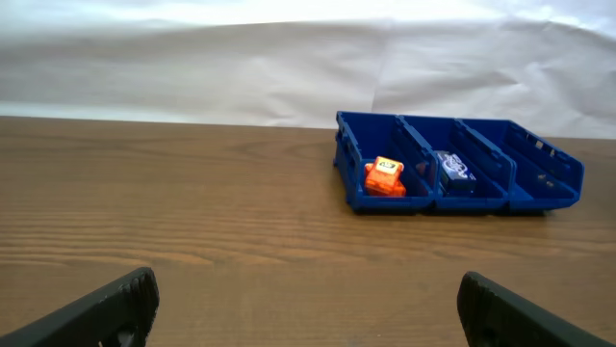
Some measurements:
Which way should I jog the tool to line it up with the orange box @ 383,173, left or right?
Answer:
Right.
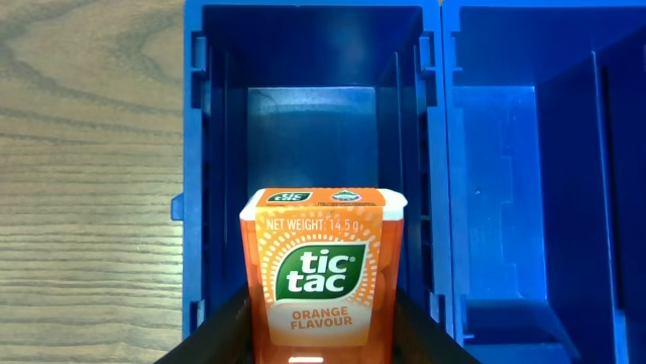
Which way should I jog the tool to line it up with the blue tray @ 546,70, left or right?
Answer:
Right.
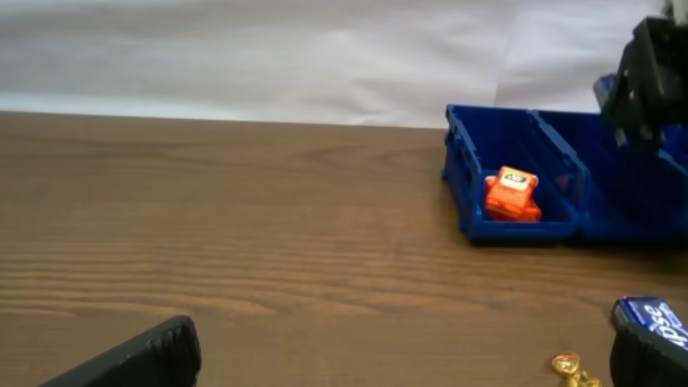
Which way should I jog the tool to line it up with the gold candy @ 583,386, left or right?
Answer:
Right.
